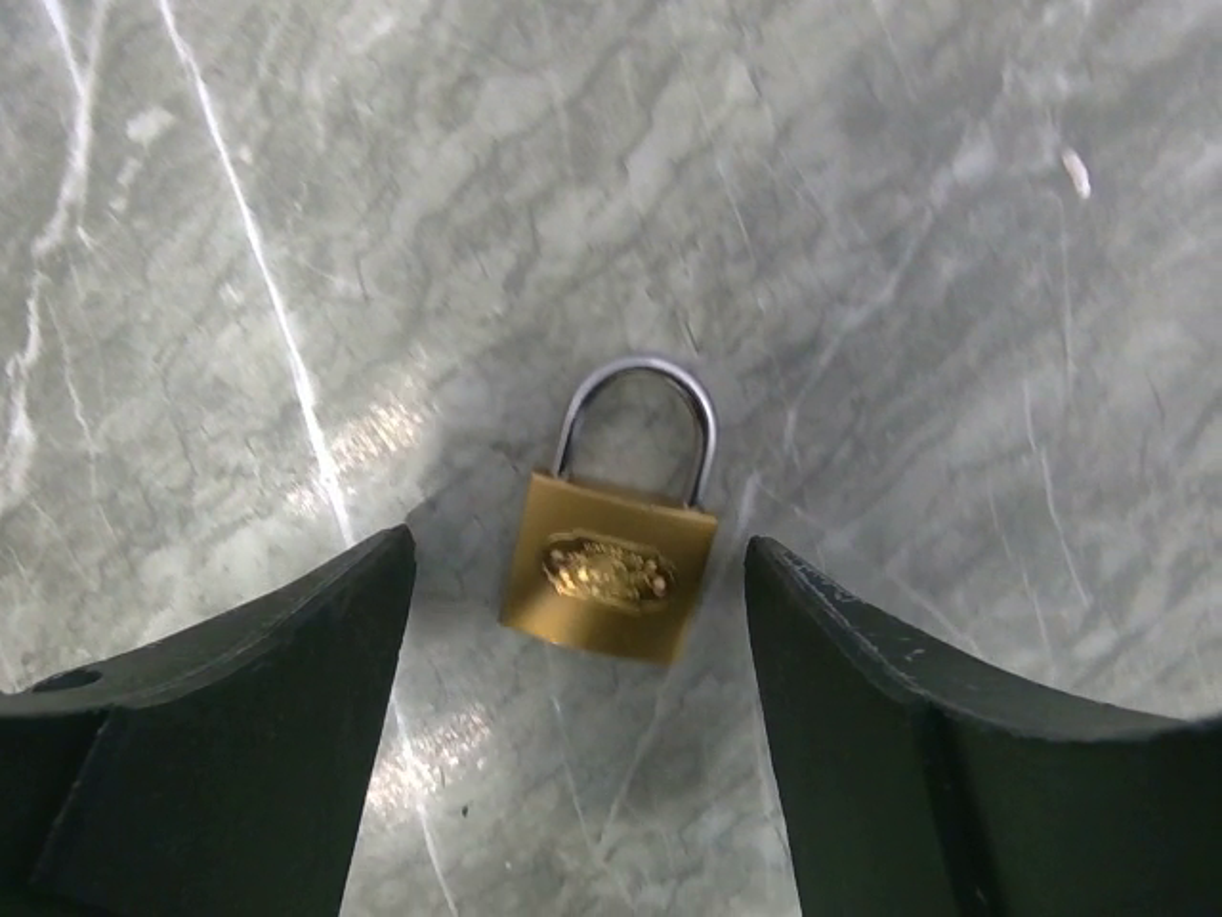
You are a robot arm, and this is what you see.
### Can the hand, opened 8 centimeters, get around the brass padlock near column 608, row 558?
yes

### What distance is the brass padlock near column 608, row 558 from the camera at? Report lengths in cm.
14.2 centimeters.

